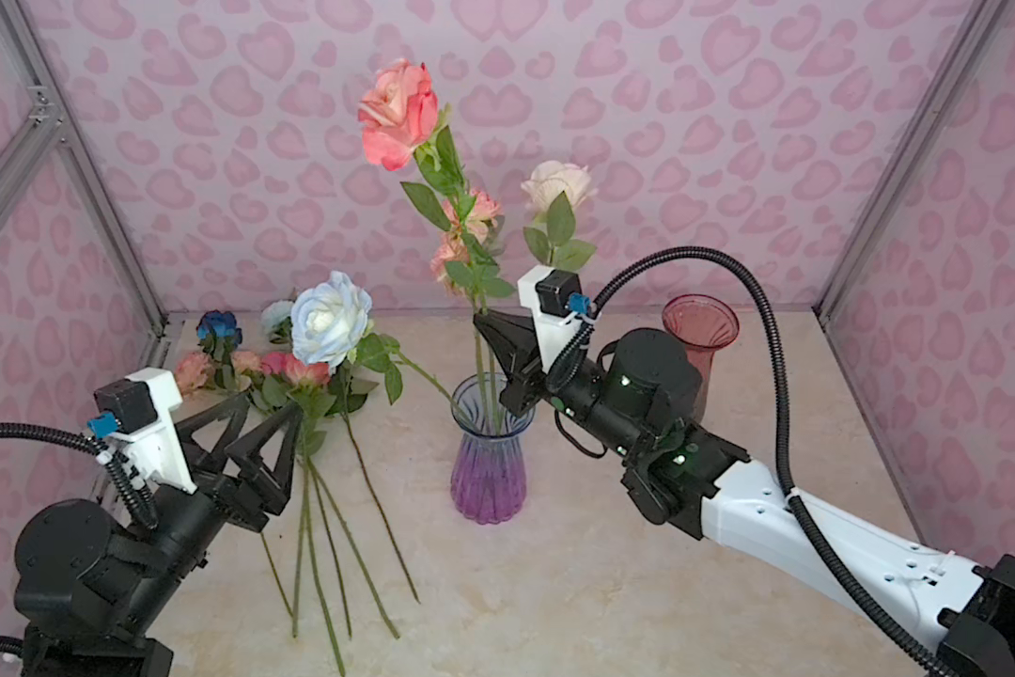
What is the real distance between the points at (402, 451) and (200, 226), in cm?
48.9
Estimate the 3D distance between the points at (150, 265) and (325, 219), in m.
0.323
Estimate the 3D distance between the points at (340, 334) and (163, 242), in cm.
68.4
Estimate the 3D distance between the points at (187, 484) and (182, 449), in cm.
2.7
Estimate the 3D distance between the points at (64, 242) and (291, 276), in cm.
33.8
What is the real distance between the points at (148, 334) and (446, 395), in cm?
71.7
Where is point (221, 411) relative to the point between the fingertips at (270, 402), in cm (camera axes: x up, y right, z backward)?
-0.7, -4.2, 0.0
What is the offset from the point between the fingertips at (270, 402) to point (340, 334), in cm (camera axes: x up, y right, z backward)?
5.9, 5.8, -1.5
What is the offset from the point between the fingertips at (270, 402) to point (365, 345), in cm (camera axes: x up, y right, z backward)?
5.1, 7.5, -4.5
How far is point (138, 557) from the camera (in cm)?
43.3
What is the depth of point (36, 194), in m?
0.943
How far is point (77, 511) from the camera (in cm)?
44.2
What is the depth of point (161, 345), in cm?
122.8
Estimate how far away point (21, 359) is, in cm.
92.4
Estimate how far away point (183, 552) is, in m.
0.517
